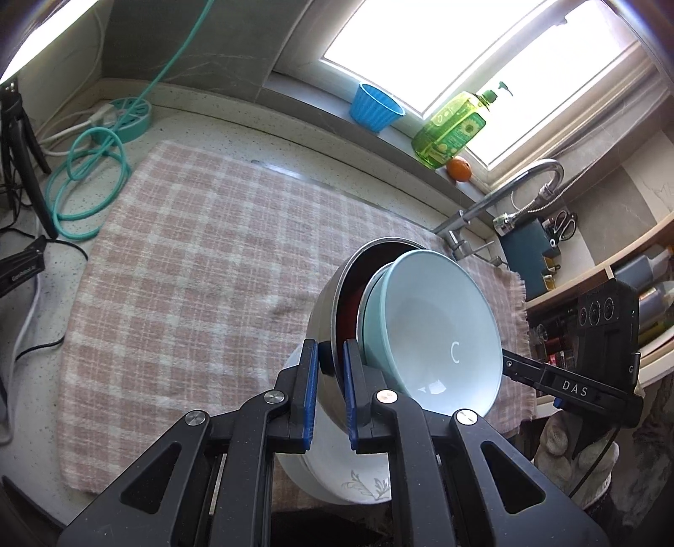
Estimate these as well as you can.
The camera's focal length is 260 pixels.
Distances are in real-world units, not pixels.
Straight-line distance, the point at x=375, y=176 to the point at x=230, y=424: fifty-six centimetres.
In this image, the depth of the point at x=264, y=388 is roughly twenty-two centimetres.
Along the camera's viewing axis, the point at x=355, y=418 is seven centimetres out.
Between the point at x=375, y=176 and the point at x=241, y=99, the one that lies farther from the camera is the point at x=375, y=176.
